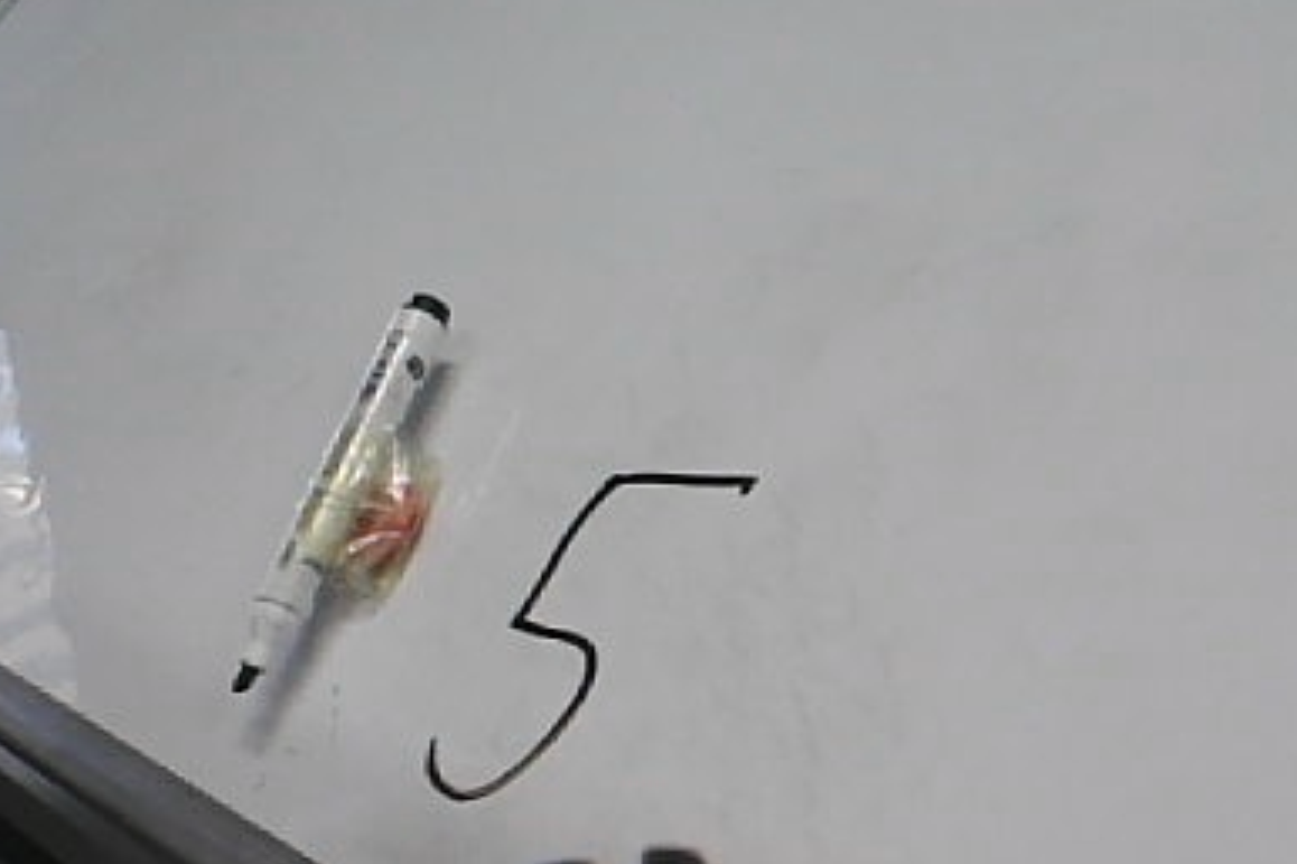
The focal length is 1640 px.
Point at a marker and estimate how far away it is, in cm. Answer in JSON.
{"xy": [408, 351], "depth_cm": 49.0}
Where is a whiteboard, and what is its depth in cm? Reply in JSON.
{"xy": [1120, 183], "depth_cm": 39.9}
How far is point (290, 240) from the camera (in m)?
0.608
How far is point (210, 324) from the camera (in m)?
0.610
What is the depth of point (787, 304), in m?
0.445
